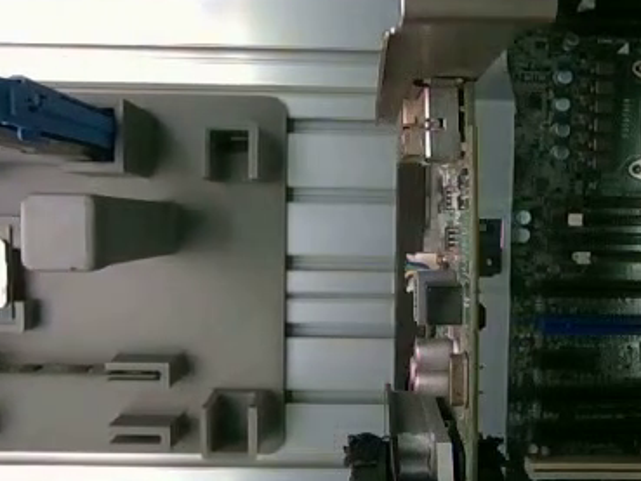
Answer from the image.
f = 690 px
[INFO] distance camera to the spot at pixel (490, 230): 23.0cm
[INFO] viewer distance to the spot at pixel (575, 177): 37.1cm
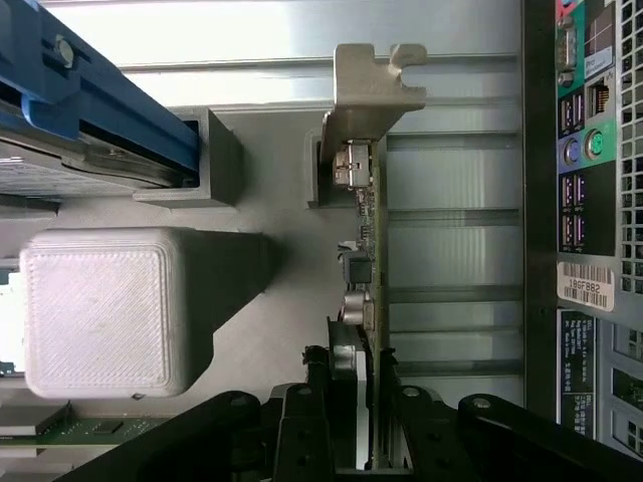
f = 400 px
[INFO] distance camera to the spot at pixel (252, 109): 20.9cm
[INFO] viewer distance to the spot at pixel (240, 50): 20.7cm
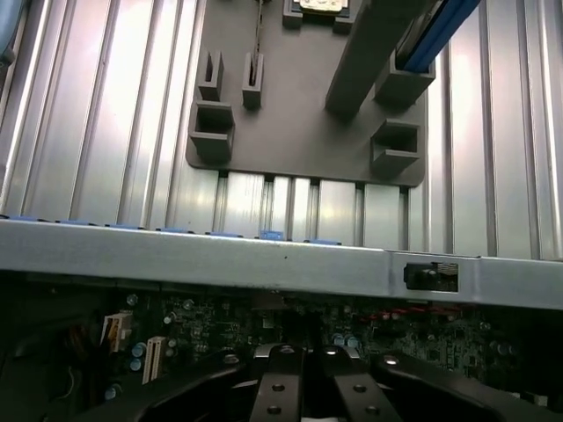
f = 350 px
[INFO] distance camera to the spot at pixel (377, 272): 12.0cm
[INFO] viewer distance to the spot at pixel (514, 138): 32.4cm
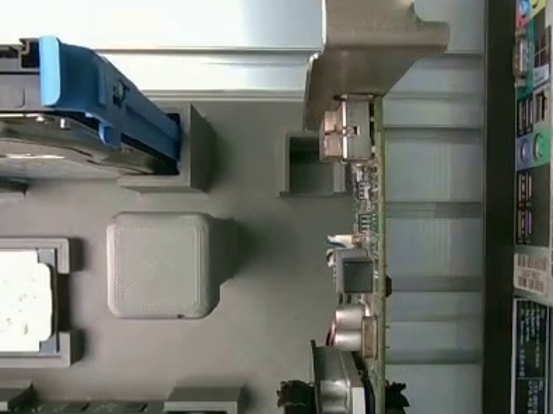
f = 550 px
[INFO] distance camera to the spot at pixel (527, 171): 25.8cm
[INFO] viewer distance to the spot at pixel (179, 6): 30.1cm
